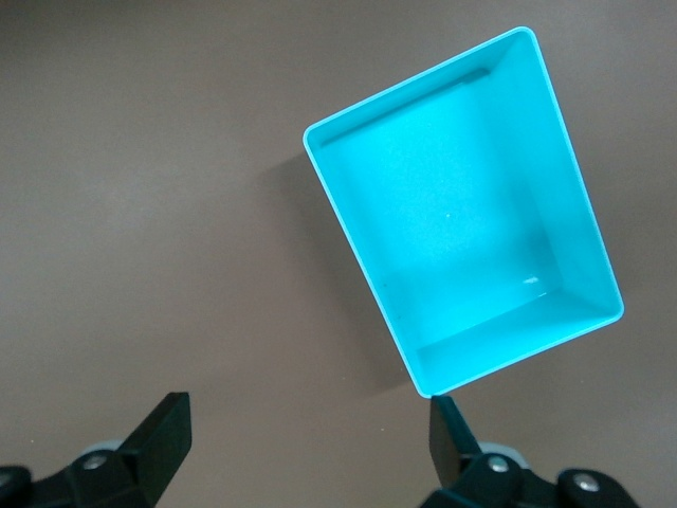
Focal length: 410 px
(1) Looking at this photo, what's the depth of the spot at (464, 260) in millimeters?
Solution: It's roughly 522 millimeters from the lens.
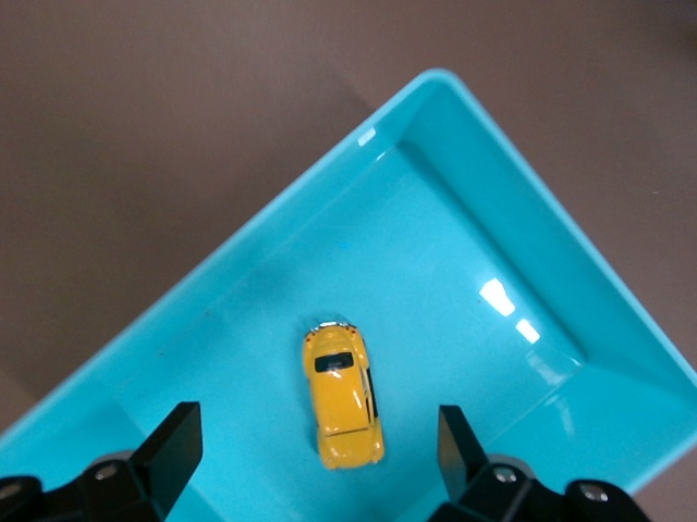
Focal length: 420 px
(2) Looking at this photo, what's the depth of the spot at (504, 432) in millimeters?
Solution: It's roughly 317 millimeters from the lens.
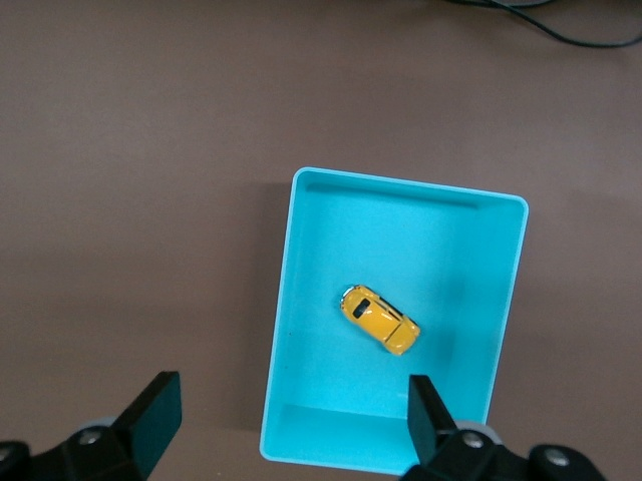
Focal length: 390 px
(3) Looking at this photo, what's the depth of the spot at (82, 93) in millimeters?
Solution: It's roughly 476 millimeters from the lens.
